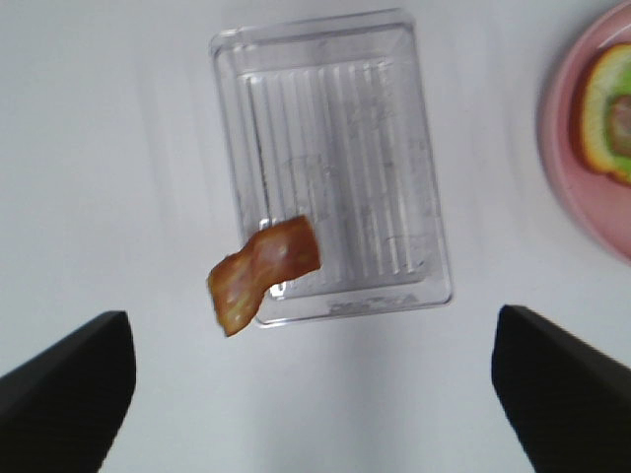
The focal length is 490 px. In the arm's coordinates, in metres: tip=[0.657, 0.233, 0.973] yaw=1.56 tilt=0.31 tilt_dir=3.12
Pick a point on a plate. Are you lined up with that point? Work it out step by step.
Plate: pixel (598, 202)
Going straight down, the gripper lands at: (305, 240)
Offset right in the picture ≈ 0.211 m
Offset up in the picture ≈ 0.033 m
Picture right, in the arm's axes = (cos(yaw), sin(yaw)) = (cos(1.56), sin(1.56)) = (0.011, 1.000)
Picture up, in the arm's axes = (-sin(yaw), cos(yaw)) = (-1.000, 0.011)
Move = offset right × picture right + offset up × picture up = 0.211 × (0.011, 1.000) + 0.033 × (-1.000, 0.011) = (-0.031, 0.211) m
Goal = tip + move = (0.657, 0.233) + (-0.031, 0.211) = (0.626, 0.444) m
Length of the move = √((-0.031)² + 0.211²) = 0.213 m
Lined up (within 0.02 m)? 0.213 ≥ 0.02, so no
